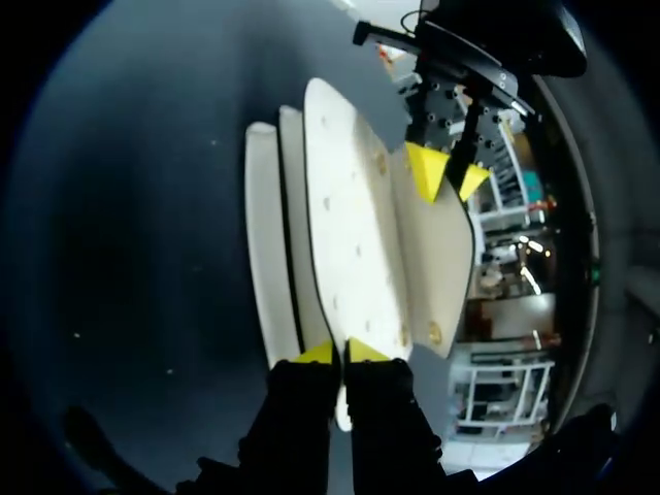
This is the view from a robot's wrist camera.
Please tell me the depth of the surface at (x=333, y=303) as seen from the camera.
About 4.2 in from the camera.
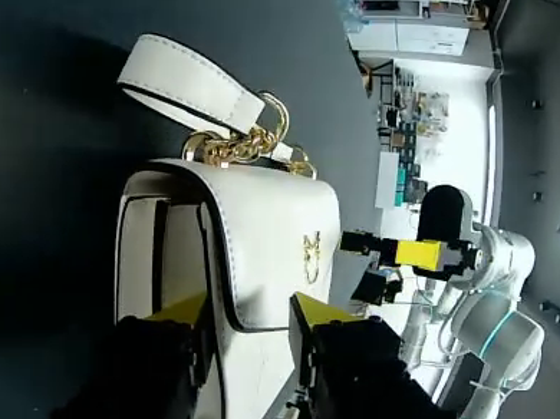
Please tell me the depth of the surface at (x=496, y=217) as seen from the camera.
About 179.9 in from the camera.
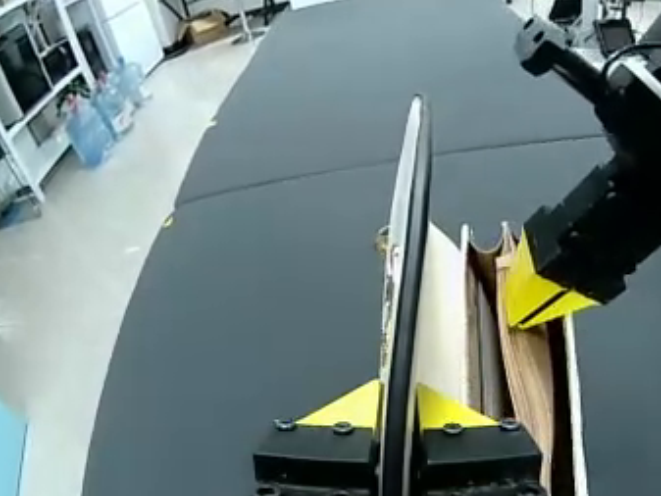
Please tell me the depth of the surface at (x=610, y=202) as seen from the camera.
About 4.6 in from the camera.
